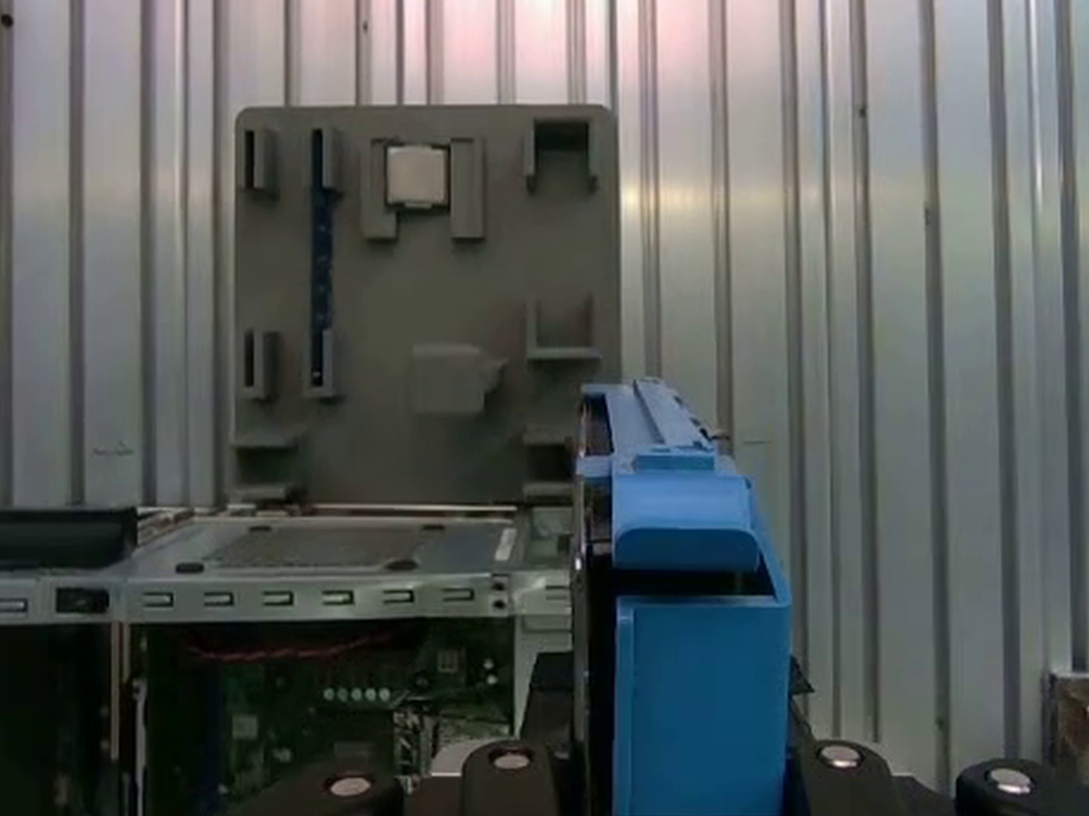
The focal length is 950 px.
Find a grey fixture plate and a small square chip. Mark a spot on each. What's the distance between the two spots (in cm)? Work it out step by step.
Grey fixture plate: at (425, 297), depth ≈ 51.5 cm
Small square chip: at (411, 176), depth ≈ 50.7 cm
Gap in the image plane ≈ 6.5 cm
Depth gap = 51.5 - 50.7 = 0.8 cm
Total distance = √(gap in the image plane² + depth gap²) = √(6.5² + 0.8²) = 6.5 cm
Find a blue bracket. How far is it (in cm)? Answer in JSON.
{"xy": [674, 629], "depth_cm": 10.8}
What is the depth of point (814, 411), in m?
0.527
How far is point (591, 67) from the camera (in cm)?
53.0
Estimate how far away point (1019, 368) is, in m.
0.530
